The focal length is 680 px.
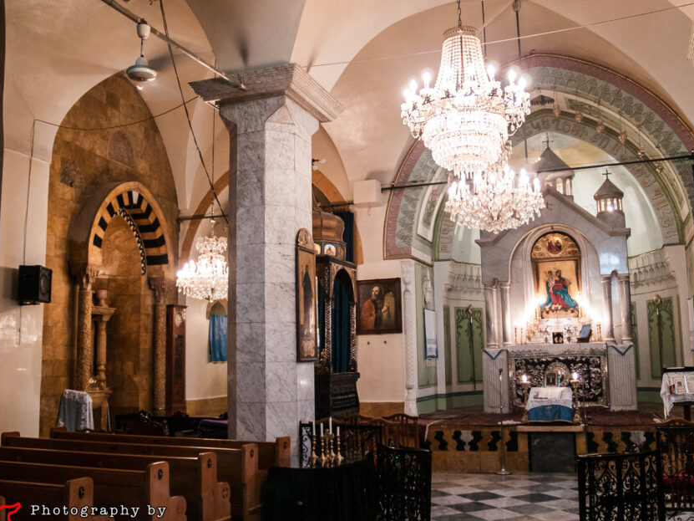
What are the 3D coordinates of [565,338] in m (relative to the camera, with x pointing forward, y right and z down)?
(12.46, 4.04, 1.44)

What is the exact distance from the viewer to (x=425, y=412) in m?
11.6

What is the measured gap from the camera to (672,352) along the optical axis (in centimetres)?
1313

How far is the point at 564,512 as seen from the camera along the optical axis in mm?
6004

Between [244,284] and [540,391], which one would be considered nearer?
[244,284]

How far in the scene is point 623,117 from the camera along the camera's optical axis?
10.4 m

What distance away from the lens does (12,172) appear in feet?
25.6

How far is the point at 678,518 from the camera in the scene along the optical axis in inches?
221

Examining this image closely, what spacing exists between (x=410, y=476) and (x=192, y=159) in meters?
7.90

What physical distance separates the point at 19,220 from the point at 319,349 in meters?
3.86

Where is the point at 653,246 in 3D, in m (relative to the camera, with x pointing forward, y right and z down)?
(14.45, 6.60, -0.31)

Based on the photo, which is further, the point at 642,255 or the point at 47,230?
the point at 642,255

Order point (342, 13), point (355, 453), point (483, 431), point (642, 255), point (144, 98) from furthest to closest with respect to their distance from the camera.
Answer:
point (642, 255)
point (144, 98)
point (483, 431)
point (342, 13)
point (355, 453)

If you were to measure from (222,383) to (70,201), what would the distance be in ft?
15.4

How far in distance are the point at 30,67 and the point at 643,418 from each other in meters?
9.39

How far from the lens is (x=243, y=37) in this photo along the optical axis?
627 cm

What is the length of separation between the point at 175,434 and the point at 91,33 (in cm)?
500

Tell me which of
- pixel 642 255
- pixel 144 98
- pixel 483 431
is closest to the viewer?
pixel 483 431

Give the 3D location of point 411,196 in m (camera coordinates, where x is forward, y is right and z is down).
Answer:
(11.07, 1.05, -1.04)

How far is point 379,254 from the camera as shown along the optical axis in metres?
11.1

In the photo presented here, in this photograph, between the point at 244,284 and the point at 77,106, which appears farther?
the point at 77,106

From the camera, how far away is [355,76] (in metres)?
9.91

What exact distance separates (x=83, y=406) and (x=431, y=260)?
6441 mm
